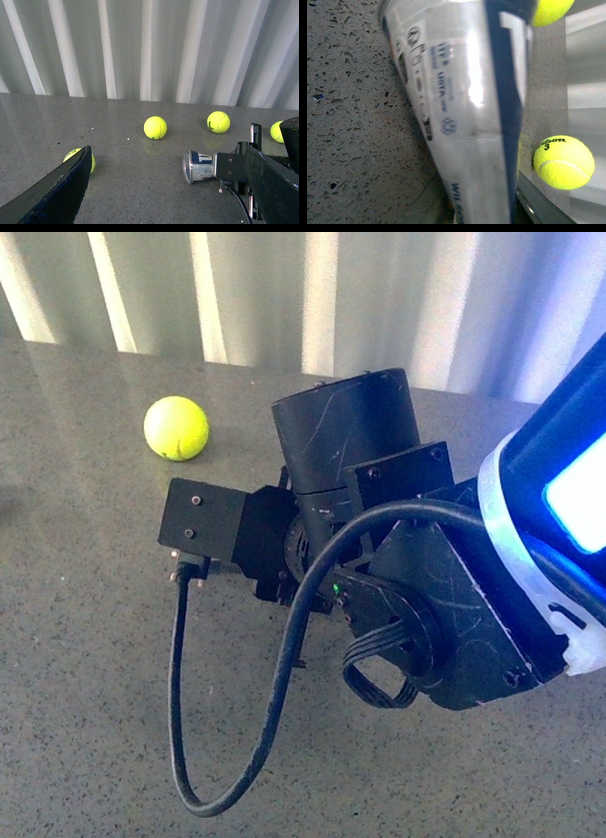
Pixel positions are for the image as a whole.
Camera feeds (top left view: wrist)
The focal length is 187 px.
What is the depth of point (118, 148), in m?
0.51
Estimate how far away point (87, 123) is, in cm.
60.4
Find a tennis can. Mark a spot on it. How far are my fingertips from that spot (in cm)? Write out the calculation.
Where the fingertips would meet: at (165, 154), depth: about 10.2 cm
Tennis can: at (199, 165), depth: about 38.4 cm
Ahead = object depth - fingertip depth = 38.4 - 10.2 = 28.2 cm
Right of the fingertips: about 9.4 cm
Down from the fingertips: about 8.4 cm
Straight-line distance = sqrt(ahead^2 + right^2 + down^2) = sqrt(28.2^2 + 9.4^2 + 8.4^2) = 30.9 cm
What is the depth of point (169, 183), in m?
0.42
